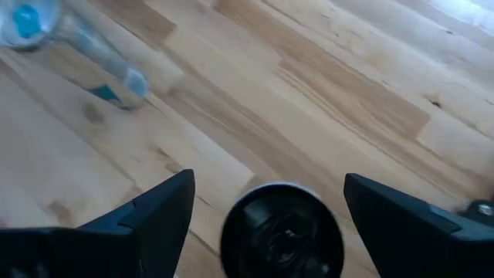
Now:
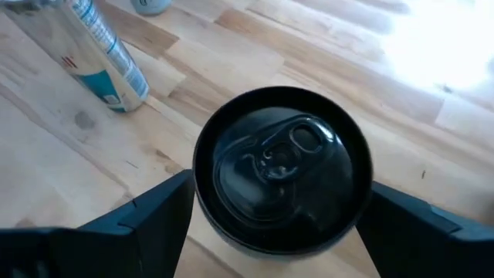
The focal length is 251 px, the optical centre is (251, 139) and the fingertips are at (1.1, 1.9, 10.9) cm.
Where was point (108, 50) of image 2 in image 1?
[106, 65]
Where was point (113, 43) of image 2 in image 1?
[110, 55]
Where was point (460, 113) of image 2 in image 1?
[443, 131]
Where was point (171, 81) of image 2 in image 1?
[169, 77]
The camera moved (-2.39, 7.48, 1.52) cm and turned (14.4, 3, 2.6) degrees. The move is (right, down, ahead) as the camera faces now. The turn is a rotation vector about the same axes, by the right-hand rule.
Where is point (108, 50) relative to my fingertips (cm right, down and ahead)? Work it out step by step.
Match in image 1: (106, 65)
Lens distortion: small
Corrected for the turn = (106, 65) rotated by (-14.4, -3, -2.6) degrees = (92, 136)
Disparity in y = 136 - 50 = 86 px
Pixels from centre = 136 - 139 = -3 px
Depth = (focal length * move down - pixels from centre * move ahead) / disparity = (251 * 7.48 - (-3) * 1.52) / 86 = (1877.48 - (-4.56)) / 86 = 1882.04 / 86 = 21.9 cm
Right of the camera: about -12.7 cm
Down from the camera: about -7.8 cm
Offset = (right, down, depth) - fingertips = (-12.7, -7.8, 21.9) - (1.1, 1.9, 10.9) = (-13.8, -9.7, 11.0) cm
If I closed now, would that point be between the fingertips? no
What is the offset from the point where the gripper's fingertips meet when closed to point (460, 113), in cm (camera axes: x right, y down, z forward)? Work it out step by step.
Match in image 1: (443, 131)
Lens distortion: small
Corrected for the turn = (443, 131) rotated by (-14.4, -3, -2.6) degrees = (427, 186)
Disparity in y = 186 - 113 = 73 px
Pixels from centre = 186 - 139 = 47 px
Depth = (focal length * move down - pixels from centre * move ahead) / disparity = (251 * 7.48 - 47 * 1.52) / 73 = (1877.48 - 71.44) / 73 = 1806.04 / 73 = 24.7 cm
Right of the camera: about 20.8 cm
Down from the camera: about -2.5 cm
Offset = (right, down, depth) - fingertips = (20.8, -2.5, 24.7) - (1.1, 1.9, 10.9) = (19.7, -4.4, 13.8) cm
If I closed now, would that point be between the fingertips? no
